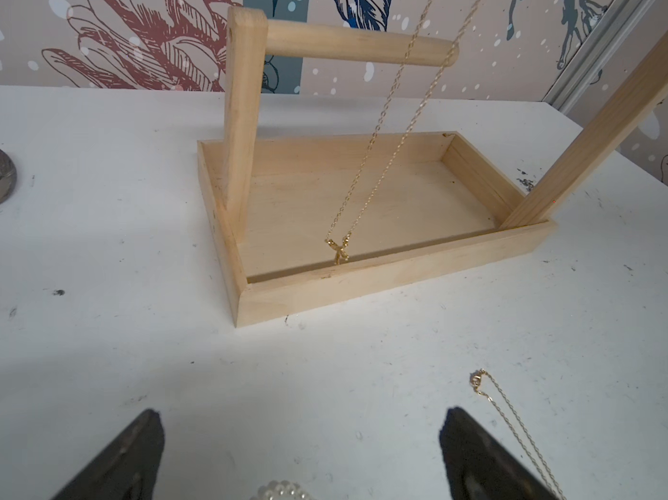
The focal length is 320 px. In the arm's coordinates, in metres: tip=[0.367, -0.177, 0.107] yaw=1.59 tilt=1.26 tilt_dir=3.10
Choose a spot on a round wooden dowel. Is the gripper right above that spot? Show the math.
Round wooden dowel: pixel (355, 49)
Where the gripper would land: (263, 487)
Error right in the picture ≈ 0.020 m
Error up in the picture ≈ 0.163 m
Picture right, in the arm's axes = (cos(yaw), sin(yaw)) = (cos(1.59), sin(1.59)) = (-0.019, 1.000)
Picture up, in the arm's axes = (-sin(yaw), cos(yaw)) = (-1.000, -0.019)
Move = error right × picture right + error up × picture up = 0.020 × (-0.019, 1.000) + 0.163 × (-1.000, -0.019) = (-0.163, 0.017) m
Target = tip + move = (0.367, -0.177) + (-0.163, 0.017) = (0.204, -0.160) m
Length of the move = √((-0.163)² + 0.017²) = 0.164 m
Lined up (within 0.02 m)? 0.164 ≥ 0.02, so no
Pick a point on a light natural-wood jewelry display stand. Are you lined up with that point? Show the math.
Light natural-wood jewelry display stand: pixel (390, 273)
Where the gripper would land: (263, 487)
Error right in the picture ≈ 0.080 m
Error up in the picture ≈ 0.120 m
Picture right, in the arm's axes = (cos(yaw), sin(yaw)) = (cos(1.59), sin(1.59)) = (-0.019, 1.000)
Picture up, in the arm's axes = (-sin(yaw), cos(yaw)) = (-1.000, -0.019)
Move = error right × picture right + error up × picture up = 0.080 × (-0.019, 1.000) + 0.120 × (-1.000, -0.019) = (-0.122, 0.078) m
Target = tip + move = (0.367, -0.177) + (-0.122, 0.078) = (0.245, -0.099) m
Length of the move = √((-0.122)² + 0.078²) = 0.145 m
Lined up (within 0.02 m)? 0.145 ≥ 0.02, so no
